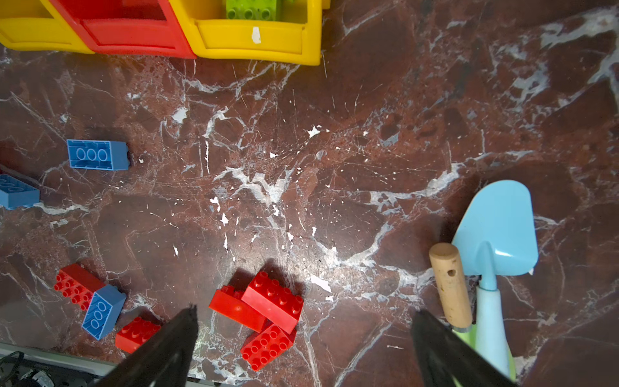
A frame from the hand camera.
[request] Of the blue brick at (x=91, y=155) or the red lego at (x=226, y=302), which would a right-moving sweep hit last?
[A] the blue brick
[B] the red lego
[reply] [B] the red lego
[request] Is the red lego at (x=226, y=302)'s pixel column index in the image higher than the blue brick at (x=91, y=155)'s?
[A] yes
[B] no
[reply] [A] yes
